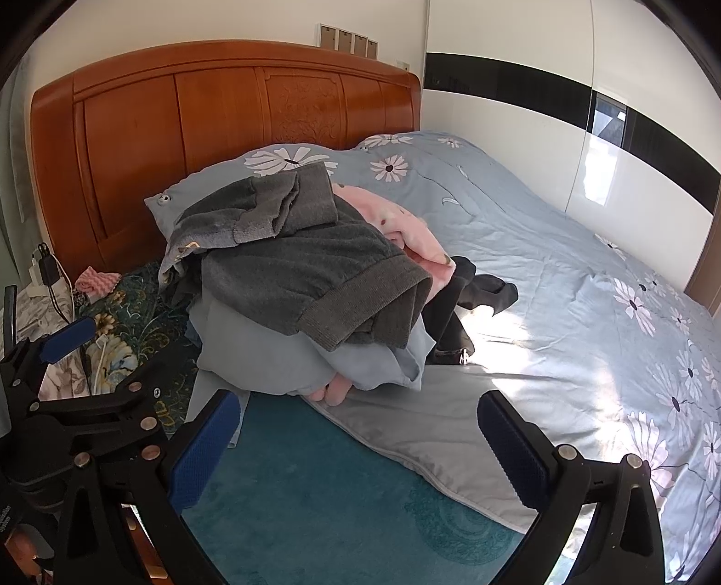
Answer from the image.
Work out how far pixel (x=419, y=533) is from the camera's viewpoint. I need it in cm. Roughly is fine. Pixel (x=419, y=533) appears at a camera distance of 22 cm.
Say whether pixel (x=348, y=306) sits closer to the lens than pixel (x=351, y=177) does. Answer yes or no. yes
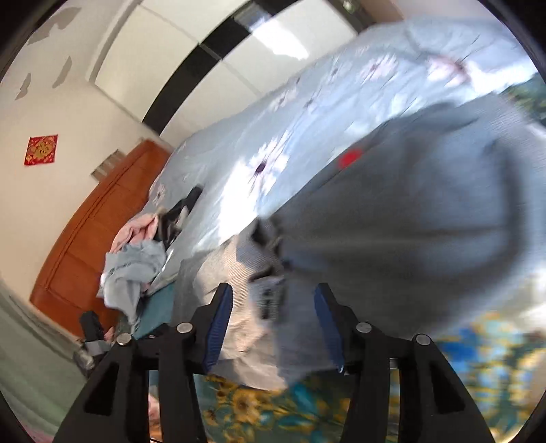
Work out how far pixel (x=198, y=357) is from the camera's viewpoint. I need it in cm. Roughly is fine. Pixel (x=198, y=357) appears at a camera distance of 6 cm.
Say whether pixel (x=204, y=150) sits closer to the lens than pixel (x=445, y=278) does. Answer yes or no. no
